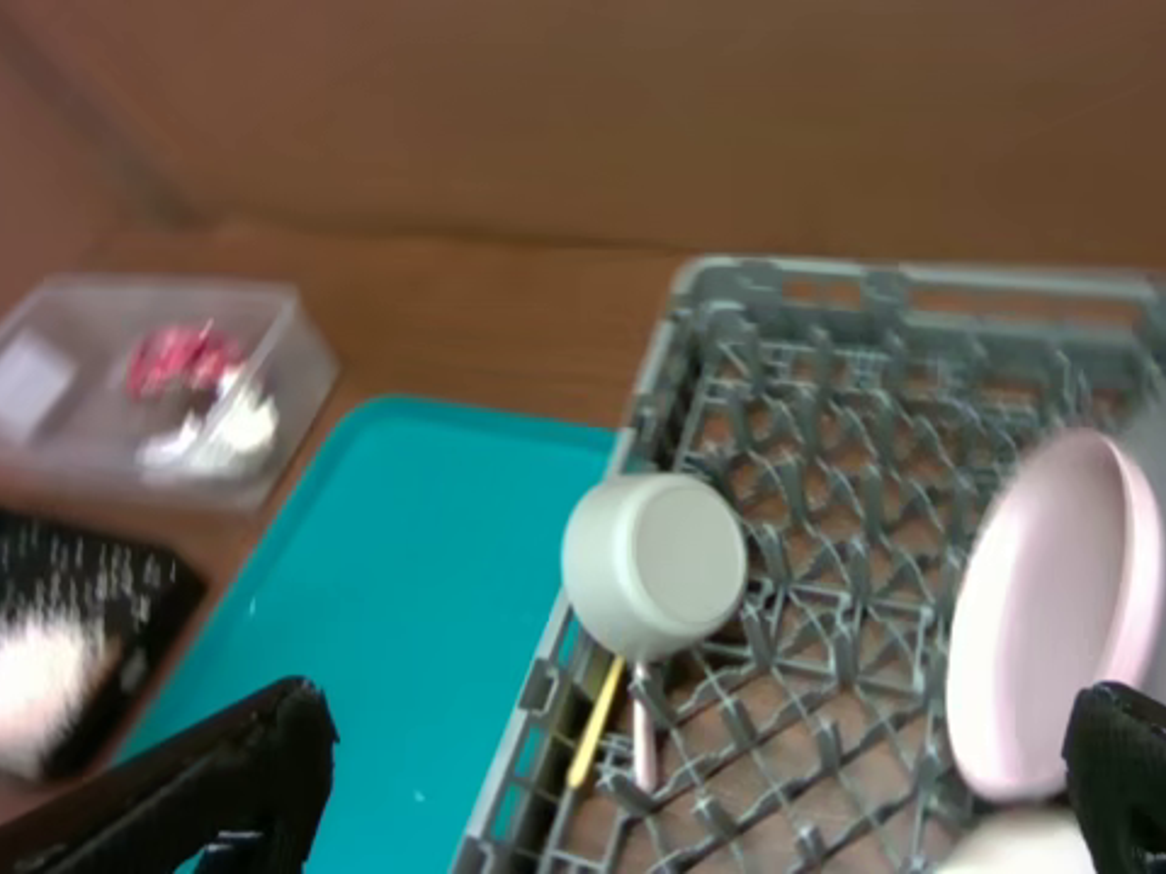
What gripper opening do I need for the small white cup? -> About 0.111m
Compute the depth of the pale pink plate in camera coordinates. -> About 0.426m
Quick one: depth of the small white cup? -> About 0.453m
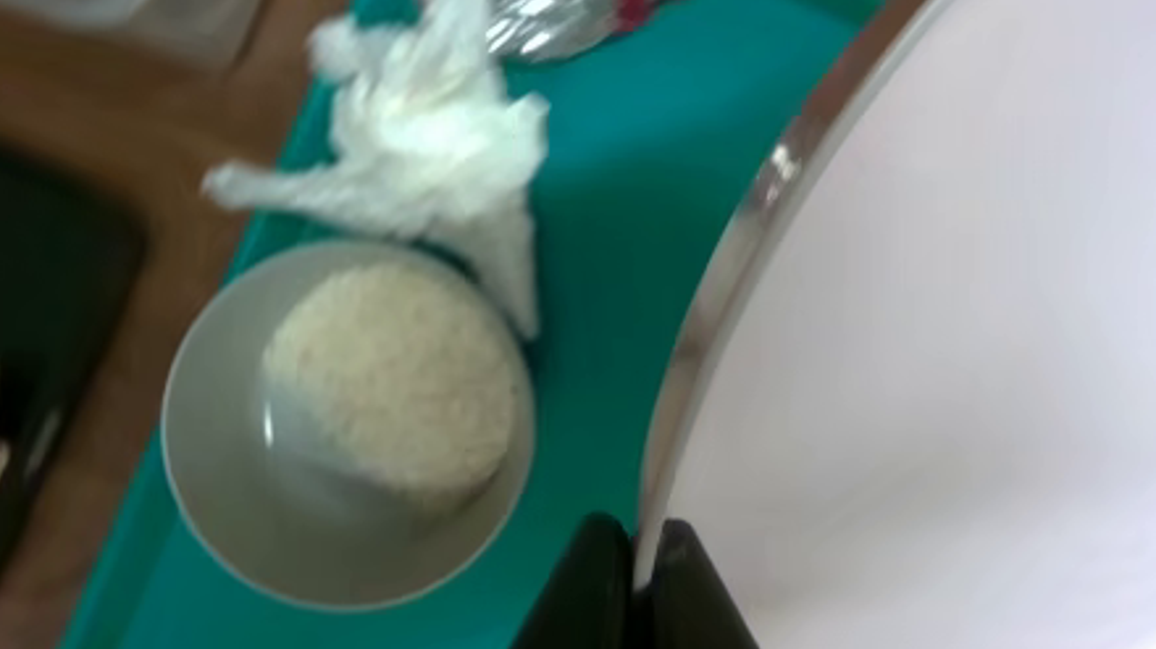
What gripper opening do I need for the bowl? -> About 0.120m
Compute the depth of the bowl in camera coordinates. -> About 0.296m
